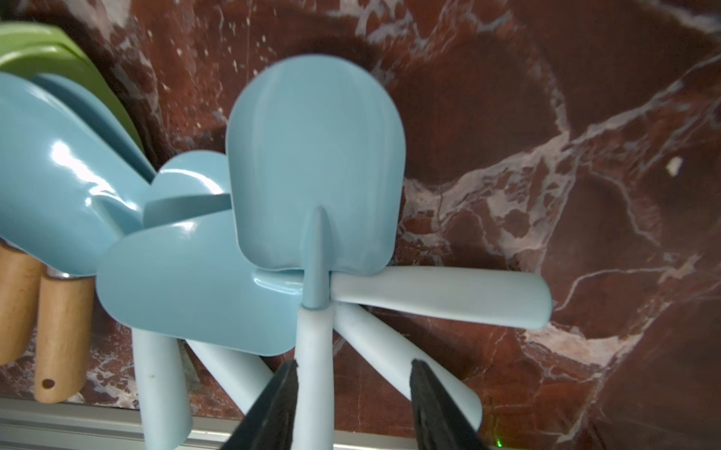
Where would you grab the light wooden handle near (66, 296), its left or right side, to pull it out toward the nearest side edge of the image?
left
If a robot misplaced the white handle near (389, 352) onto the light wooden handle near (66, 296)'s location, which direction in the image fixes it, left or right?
right
